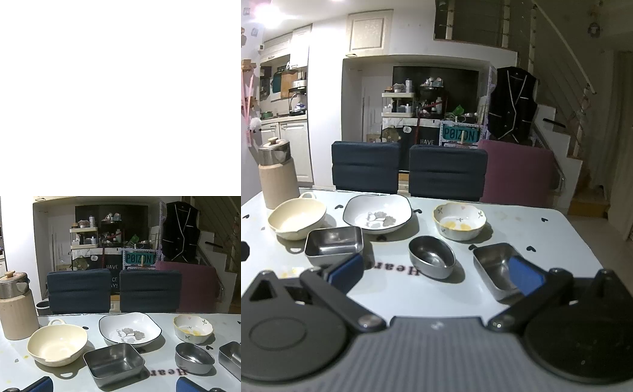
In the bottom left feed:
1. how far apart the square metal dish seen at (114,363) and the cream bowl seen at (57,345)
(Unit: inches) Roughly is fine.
Just about 8 in.
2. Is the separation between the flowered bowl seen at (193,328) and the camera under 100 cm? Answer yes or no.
Yes.
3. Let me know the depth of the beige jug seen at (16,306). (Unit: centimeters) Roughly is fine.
About 56 cm.
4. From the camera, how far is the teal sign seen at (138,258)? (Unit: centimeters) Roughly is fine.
It's roughly 223 cm from the lens.
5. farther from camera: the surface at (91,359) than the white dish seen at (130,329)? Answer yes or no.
No.
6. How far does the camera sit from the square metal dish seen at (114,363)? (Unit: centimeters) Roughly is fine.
Roughly 49 cm.
